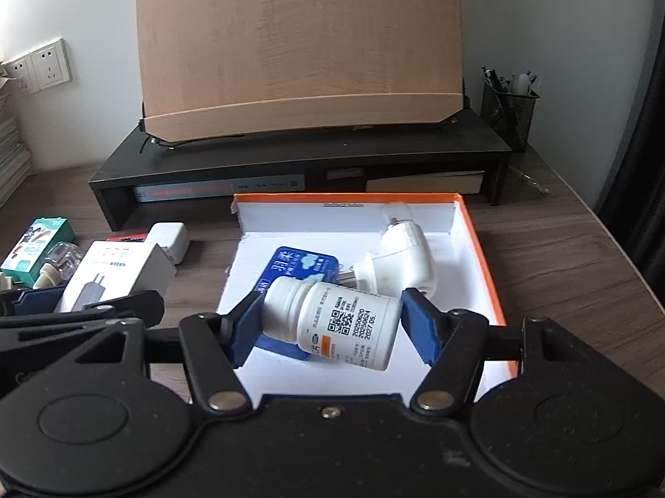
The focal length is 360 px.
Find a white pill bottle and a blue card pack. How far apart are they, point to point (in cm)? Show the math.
White pill bottle: at (338, 322), depth ~ 12.4 cm
Blue card pack: at (301, 264), depth ~ 29.4 cm
Difference across the image ~ 2.8 cm
Depth difference = 29.4 - 12.4 = 17.0 cm
Distance = sqrt(difference across the image**2 + depth difference**2) = sqrt(2.8**2 + 17.0**2) = 17.2 cm
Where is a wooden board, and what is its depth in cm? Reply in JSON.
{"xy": [306, 6], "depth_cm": 35.1}
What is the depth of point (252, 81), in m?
0.38
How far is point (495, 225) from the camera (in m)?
0.38
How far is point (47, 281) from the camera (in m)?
0.30
